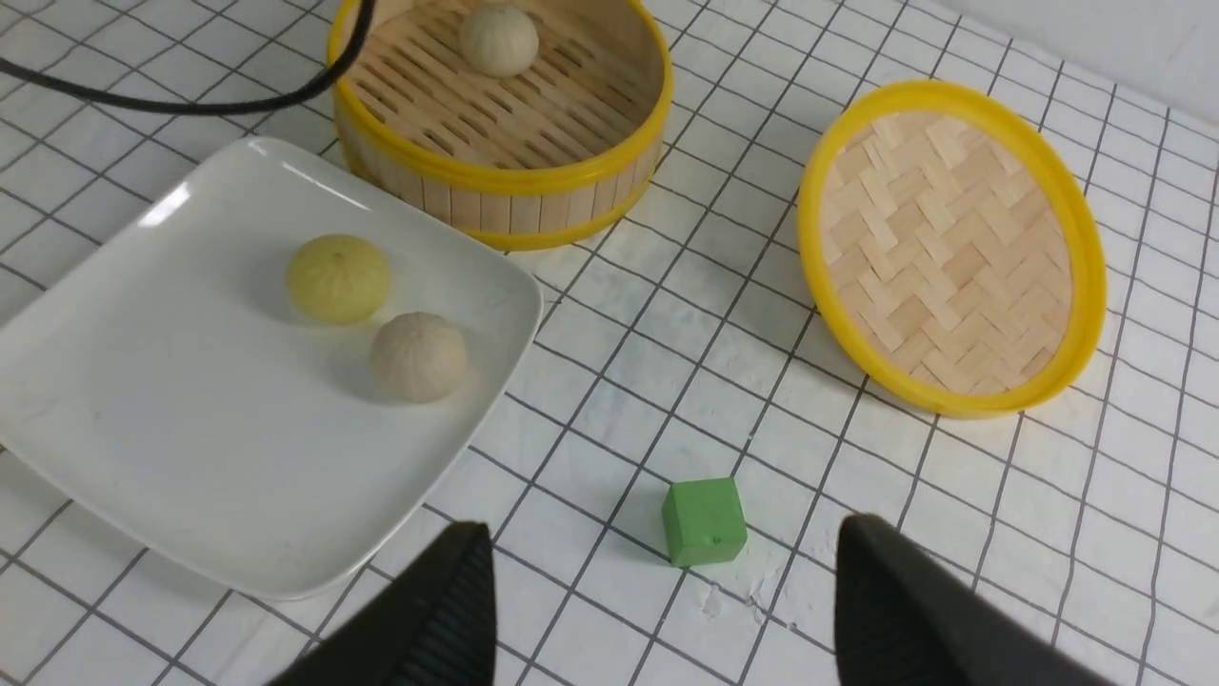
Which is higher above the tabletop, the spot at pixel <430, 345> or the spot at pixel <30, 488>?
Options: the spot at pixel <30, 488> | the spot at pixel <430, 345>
the spot at pixel <430, 345>

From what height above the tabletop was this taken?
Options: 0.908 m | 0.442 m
0.442 m

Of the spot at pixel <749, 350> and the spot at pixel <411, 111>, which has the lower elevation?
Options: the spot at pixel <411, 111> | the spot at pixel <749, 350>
the spot at pixel <749, 350>

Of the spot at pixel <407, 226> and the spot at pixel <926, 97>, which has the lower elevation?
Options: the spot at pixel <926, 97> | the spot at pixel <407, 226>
the spot at pixel <407, 226>

